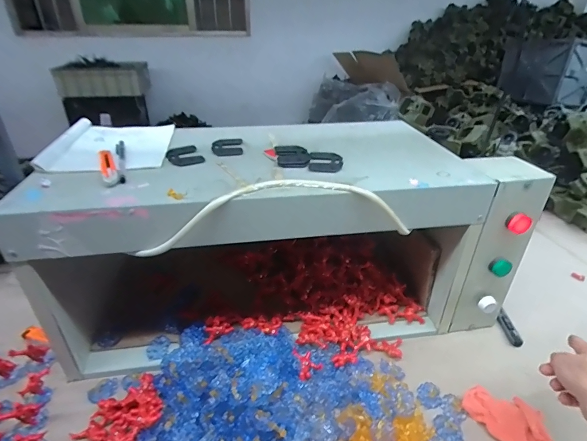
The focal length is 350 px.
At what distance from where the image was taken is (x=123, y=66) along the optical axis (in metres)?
2.201

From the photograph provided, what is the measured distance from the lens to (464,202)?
0.463m

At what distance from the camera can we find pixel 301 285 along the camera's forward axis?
62.5 centimetres

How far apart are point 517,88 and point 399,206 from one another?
2.079 metres

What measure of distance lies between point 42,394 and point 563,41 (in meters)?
2.450

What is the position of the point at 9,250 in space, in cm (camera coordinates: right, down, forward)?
(-31.0, 3.2, 38.5)

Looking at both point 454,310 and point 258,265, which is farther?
point 258,265

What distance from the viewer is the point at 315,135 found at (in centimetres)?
60.2

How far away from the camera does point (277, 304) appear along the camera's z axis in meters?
0.621

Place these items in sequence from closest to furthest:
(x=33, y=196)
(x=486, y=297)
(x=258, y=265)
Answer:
1. (x=33, y=196)
2. (x=486, y=297)
3. (x=258, y=265)

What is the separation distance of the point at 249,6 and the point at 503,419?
8.685 feet

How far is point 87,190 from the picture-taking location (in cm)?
42.3

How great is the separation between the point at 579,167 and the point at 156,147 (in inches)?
41.15

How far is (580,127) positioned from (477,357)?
76.9 cm

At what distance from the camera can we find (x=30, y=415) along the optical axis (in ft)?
1.449

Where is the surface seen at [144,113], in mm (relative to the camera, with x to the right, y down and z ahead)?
(-1053, -757, 2494)

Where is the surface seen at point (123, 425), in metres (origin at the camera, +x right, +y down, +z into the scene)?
(-0.215, 0.260, 0.448)

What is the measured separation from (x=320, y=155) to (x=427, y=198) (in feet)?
0.540

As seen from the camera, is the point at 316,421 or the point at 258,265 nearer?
the point at 316,421

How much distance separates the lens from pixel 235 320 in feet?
1.904

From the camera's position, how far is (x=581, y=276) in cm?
71.5

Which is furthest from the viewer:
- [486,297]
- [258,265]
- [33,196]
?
[258,265]

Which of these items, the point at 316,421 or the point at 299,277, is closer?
the point at 316,421
